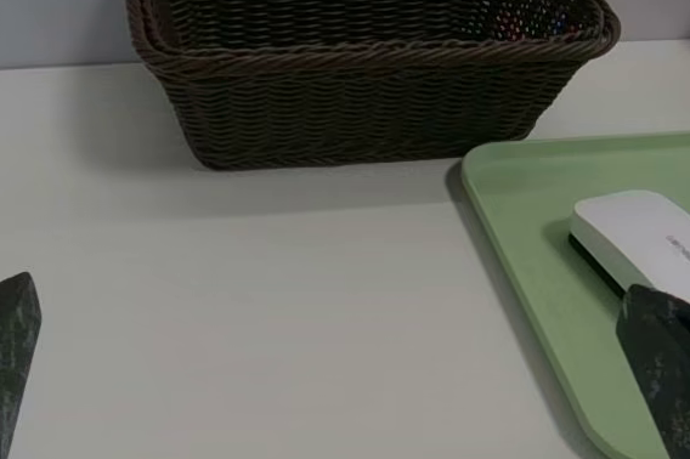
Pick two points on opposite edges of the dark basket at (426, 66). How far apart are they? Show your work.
Real size ≈ 28.8 cm
Opposite edges: (135, 48), (618, 27)
Apparent size = √((618 − 135)² + (48 − 27)²) = 483 px
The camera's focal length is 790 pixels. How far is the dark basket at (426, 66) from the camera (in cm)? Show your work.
Depth = focal length × real size ÷ apparent size = 790 × 28.8 ÷ 483 = 47.1 cm
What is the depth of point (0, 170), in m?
0.532
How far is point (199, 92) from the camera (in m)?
0.459
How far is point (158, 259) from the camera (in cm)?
46.9
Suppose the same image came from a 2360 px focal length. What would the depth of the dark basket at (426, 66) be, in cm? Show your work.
Depth = focal length × real size ÷ apparent size = 2360 × 28.8 ÷ 483 = 140.7 cm
